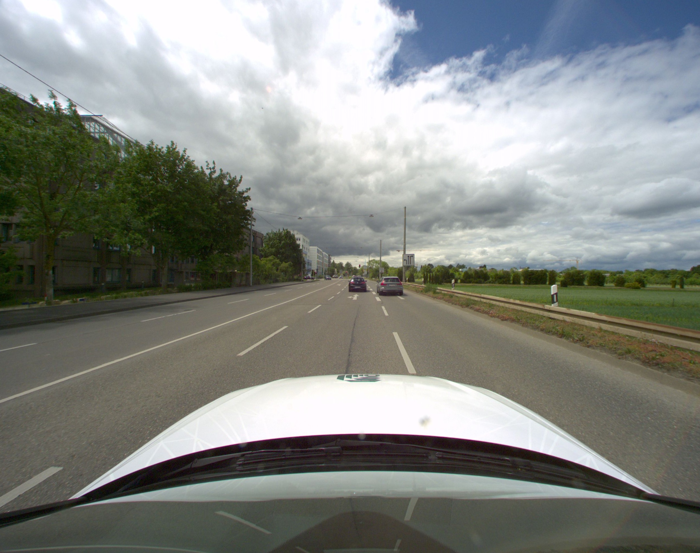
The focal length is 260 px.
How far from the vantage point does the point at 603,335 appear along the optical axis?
16.8ft

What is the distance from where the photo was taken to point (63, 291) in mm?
24374

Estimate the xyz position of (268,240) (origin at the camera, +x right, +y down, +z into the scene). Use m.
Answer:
(-21.38, -8.49, 64.80)

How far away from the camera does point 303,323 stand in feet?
27.9

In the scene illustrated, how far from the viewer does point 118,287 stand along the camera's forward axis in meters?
29.9

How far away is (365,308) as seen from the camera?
39.8 ft

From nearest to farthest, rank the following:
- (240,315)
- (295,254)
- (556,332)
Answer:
(556,332)
(240,315)
(295,254)

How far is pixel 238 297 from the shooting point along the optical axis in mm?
19309

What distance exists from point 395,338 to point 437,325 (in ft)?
6.85

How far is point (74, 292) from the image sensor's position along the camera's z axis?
25413mm

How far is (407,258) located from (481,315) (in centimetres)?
2468

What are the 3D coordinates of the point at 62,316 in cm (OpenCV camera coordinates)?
(-1097, 152, 984)

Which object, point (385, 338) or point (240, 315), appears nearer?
point (385, 338)

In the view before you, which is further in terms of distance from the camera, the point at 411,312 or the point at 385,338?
the point at 411,312

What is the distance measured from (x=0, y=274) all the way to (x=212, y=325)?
37.2 feet

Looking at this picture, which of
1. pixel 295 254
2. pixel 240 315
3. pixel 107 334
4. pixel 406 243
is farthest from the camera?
pixel 295 254

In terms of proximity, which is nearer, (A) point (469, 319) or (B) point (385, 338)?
(B) point (385, 338)

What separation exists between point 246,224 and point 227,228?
9.71 feet

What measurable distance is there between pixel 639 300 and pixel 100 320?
47257 millimetres

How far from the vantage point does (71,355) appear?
524cm

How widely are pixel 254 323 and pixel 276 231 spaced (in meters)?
59.3

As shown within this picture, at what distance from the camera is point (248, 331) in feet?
23.9

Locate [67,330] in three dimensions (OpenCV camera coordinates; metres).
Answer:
(-8.66, 1.66, 7.89)
